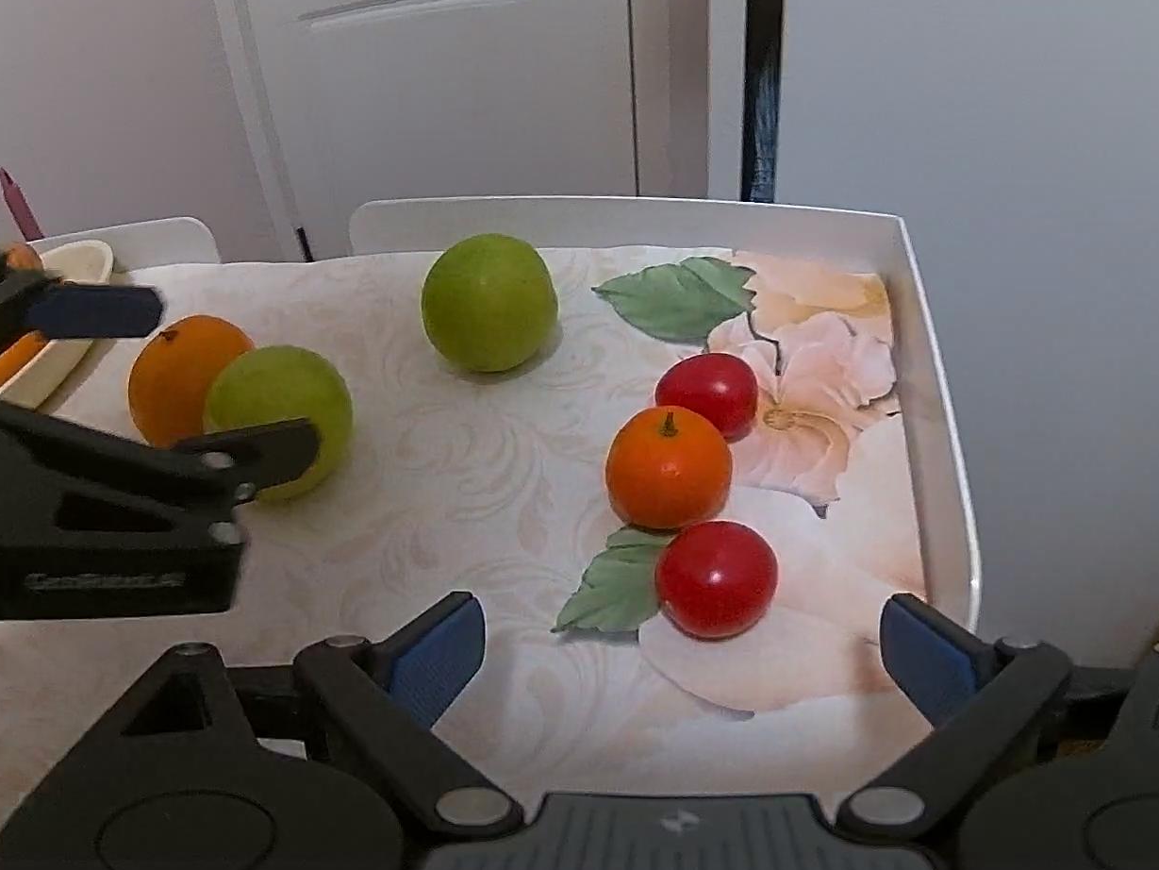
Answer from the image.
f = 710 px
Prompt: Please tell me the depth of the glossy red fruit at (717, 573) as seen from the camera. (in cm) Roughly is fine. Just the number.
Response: 18

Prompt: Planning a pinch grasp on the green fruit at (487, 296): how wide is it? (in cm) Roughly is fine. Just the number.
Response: 5

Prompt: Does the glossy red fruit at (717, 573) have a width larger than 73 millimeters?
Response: no

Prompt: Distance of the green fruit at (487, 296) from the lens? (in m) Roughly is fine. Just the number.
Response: 0.25

